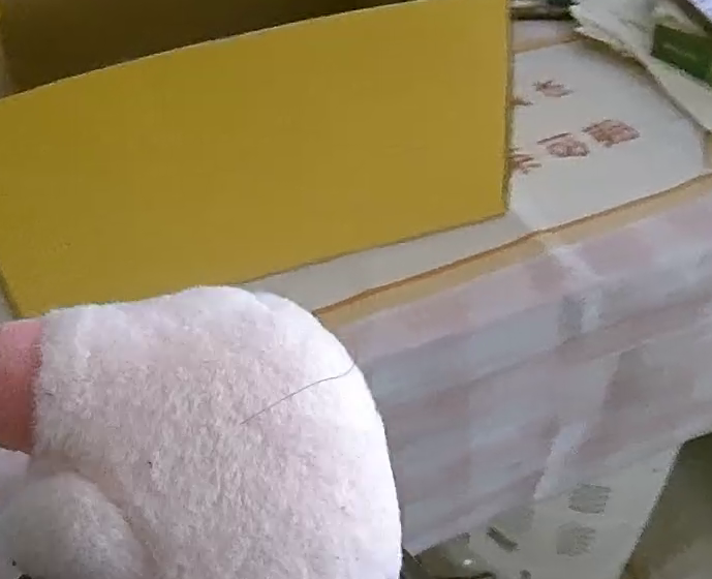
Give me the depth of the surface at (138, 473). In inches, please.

4.0 in.

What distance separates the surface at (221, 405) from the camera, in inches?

4.3 in.

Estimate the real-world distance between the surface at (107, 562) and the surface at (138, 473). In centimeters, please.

1.3 cm.

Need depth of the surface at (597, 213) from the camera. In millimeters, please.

384 mm.

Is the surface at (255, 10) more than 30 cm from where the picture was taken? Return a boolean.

True

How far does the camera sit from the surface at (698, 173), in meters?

0.410 m.

